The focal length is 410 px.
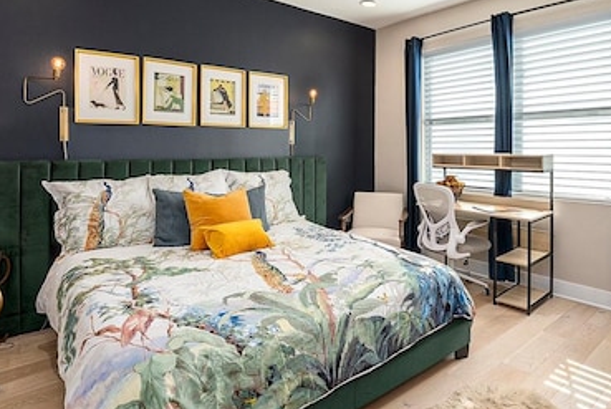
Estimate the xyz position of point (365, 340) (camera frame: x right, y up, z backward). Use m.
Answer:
(0.29, -0.61, -1.97)

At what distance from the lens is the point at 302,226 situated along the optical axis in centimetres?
341

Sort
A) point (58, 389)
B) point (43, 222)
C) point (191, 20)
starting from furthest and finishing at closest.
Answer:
point (191, 20)
point (43, 222)
point (58, 389)

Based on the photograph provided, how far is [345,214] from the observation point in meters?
4.68

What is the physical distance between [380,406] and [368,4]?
348 centimetres

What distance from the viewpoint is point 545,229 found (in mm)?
3522

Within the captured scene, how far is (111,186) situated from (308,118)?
6.93 ft

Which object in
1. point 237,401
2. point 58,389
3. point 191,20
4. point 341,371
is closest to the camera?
point 237,401

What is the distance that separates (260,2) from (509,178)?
2.85 metres

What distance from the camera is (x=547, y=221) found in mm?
3498

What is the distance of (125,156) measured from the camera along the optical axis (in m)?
3.28

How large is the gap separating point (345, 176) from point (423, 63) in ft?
5.00

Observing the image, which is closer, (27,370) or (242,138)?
(27,370)

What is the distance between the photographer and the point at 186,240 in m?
2.85

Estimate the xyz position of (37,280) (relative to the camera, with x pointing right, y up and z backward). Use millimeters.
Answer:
(-1769, -481, -2939)

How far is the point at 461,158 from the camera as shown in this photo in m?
3.75

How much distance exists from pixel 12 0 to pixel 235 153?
1.92 m

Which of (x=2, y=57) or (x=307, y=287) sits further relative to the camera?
(x=2, y=57)

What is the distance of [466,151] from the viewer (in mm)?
4043

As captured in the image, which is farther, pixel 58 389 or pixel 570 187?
pixel 570 187

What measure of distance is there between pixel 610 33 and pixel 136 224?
3.78 metres

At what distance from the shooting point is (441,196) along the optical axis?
131 inches

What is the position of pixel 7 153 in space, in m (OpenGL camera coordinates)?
(-1.96, 0.36, -2.85)
